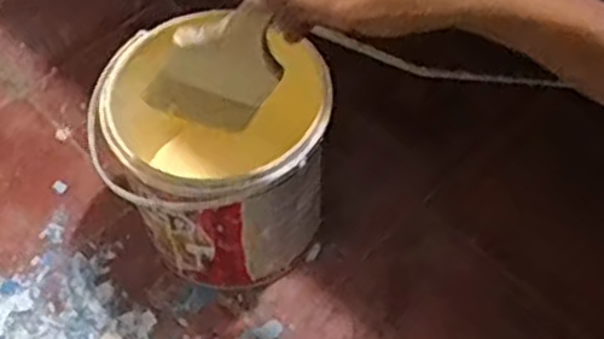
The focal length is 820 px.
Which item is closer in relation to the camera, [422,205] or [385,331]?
[385,331]

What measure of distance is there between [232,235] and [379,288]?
154 millimetres

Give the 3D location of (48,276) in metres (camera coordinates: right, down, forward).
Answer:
(-0.235, 0.100, 0.762)

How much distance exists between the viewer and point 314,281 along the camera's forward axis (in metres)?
0.746

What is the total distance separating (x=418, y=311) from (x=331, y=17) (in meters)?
0.369

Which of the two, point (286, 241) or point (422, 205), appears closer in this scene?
point (286, 241)

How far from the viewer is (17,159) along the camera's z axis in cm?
83.7

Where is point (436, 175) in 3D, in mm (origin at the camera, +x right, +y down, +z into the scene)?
(132, 6, 810)

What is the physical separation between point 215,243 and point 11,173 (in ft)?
0.902

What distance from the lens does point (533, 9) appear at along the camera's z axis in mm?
416

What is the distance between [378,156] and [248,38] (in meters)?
0.357

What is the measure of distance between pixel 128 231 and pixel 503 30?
468mm

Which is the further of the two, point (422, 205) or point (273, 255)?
point (422, 205)

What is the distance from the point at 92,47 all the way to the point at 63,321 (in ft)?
1.052

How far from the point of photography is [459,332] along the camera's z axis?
2.387 feet

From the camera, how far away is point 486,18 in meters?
0.423

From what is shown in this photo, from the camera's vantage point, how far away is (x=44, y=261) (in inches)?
30.32

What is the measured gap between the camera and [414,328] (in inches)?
28.63

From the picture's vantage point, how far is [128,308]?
74.0 cm

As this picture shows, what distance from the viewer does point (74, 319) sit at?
73.3 cm

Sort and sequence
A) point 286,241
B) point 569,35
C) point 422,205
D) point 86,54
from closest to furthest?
point 569,35
point 286,241
point 422,205
point 86,54

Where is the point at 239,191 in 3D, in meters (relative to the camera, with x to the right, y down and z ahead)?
(-0.047, 0.017, 0.621)

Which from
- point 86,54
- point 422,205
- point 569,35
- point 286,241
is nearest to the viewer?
point 569,35
